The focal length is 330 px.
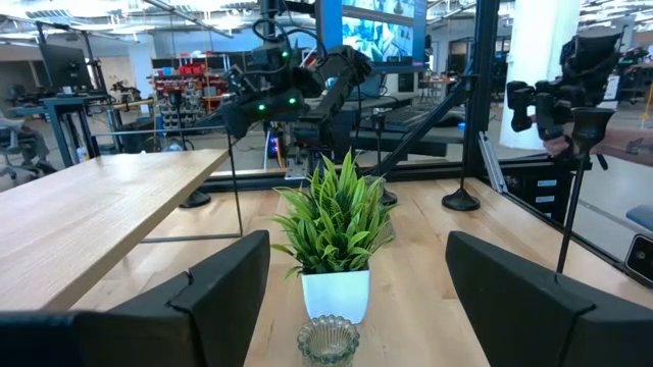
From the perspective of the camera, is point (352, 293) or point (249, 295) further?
point (352, 293)

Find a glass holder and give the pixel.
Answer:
(327, 339)

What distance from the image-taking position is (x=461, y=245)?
0.098 m

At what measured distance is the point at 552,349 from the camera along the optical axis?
0.203ft

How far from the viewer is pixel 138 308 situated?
2.35 inches

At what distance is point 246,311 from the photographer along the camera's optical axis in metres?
0.085

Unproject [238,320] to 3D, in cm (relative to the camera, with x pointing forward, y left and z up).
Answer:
(8.0, 2.2, -3.2)

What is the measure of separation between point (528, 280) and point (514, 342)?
0.015 m

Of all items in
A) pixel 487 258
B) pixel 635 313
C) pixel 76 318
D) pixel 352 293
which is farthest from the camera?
pixel 352 293

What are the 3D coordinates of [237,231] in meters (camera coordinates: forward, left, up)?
(0.479, 0.134, -0.066)

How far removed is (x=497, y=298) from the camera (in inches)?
3.15

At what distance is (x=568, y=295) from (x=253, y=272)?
2.84 inches

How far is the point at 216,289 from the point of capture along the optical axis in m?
0.069

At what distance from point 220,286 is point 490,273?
6.5cm

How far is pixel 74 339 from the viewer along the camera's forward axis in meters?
0.036

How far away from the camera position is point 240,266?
0.081 meters
